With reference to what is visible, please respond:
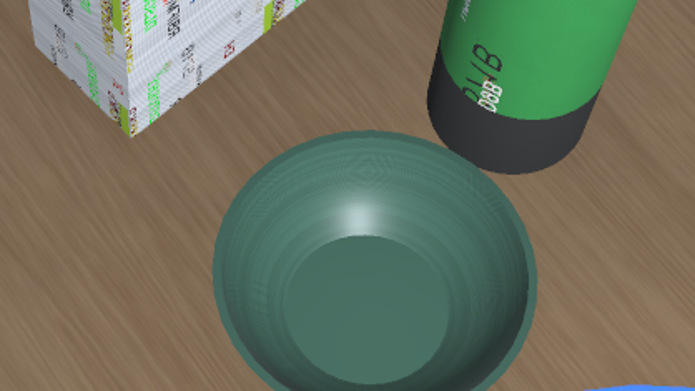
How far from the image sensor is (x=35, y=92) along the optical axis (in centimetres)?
63.1

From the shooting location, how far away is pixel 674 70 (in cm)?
65.6

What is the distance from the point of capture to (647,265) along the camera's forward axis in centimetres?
61.7

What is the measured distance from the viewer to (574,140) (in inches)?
24.74

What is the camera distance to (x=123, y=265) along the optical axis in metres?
0.60

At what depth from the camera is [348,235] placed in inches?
23.97

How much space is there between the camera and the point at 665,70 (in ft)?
2.15
